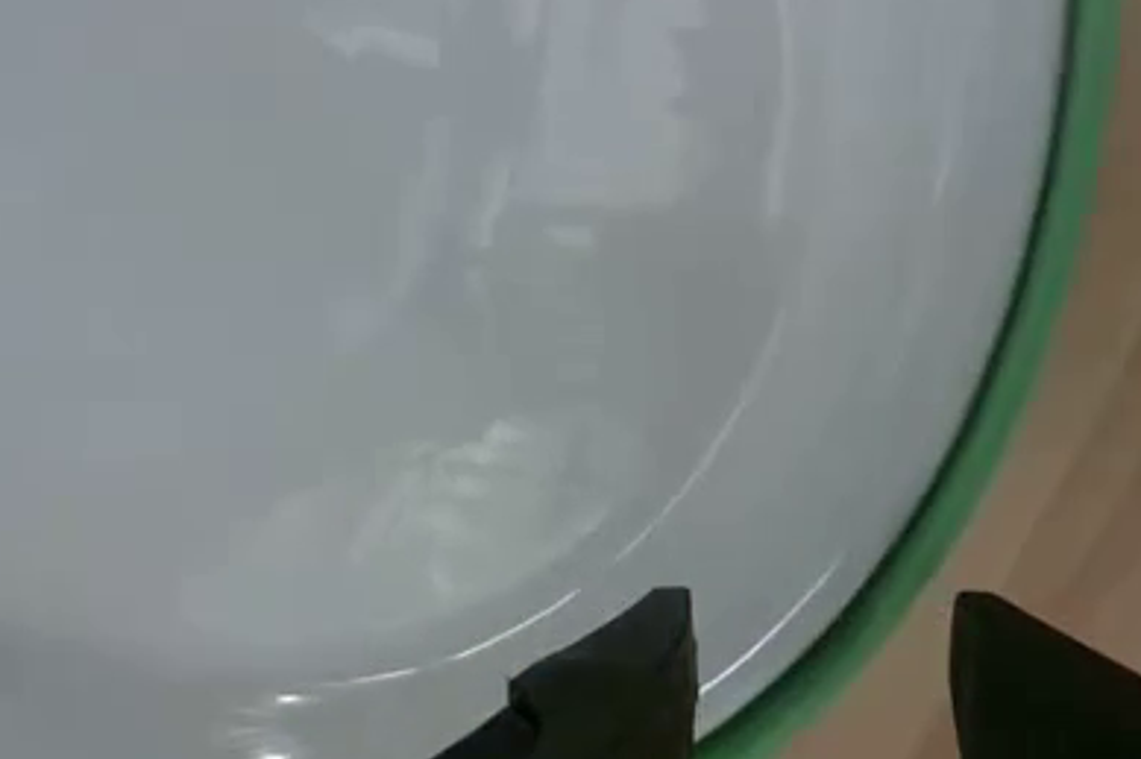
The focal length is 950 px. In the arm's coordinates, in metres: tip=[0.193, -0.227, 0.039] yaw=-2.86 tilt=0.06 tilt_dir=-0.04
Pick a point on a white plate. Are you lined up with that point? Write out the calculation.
White plate: at (388, 285)
Where the gripper would land: (786, 510)
Gap right in the picture ≈ -0.055 m
Gap up in the picture ≈ 0.036 m
Picture right, in the arm's axes = (cos(yaw), sin(yaw)) = (cos(-2.86), sin(-2.86)) = (-0.961, -0.278)
Picture up, in the arm's axes = (-sin(yaw), cos(yaw)) = (0.278, -0.961)
Move = gap right · picture right + gap up · picture up = -0.055 · (-0.961, -0.278) + 0.036 · (0.278, -0.961) = (0.063, -0.019) m
Target = tip + move = (0.193, -0.227) + (0.063, -0.019) = (0.256, -0.246) m
Length of the move = √(0.063² + (-0.019)²) = 0.066 m
Lined up (within 0.02 m)? 0.066 ≥ 0.02, so no
